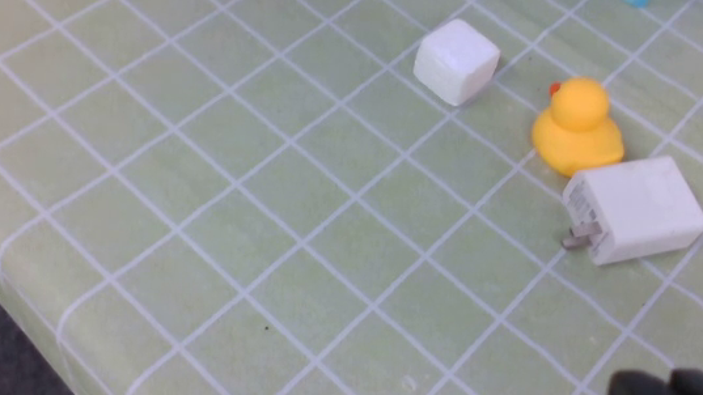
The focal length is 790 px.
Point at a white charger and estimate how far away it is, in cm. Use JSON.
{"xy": [630, 208], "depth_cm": 40.1}
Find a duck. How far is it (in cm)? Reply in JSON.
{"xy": [575, 132], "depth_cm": 42.9}
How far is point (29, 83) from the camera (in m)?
0.443
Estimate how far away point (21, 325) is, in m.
0.427
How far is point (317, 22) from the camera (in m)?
0.491
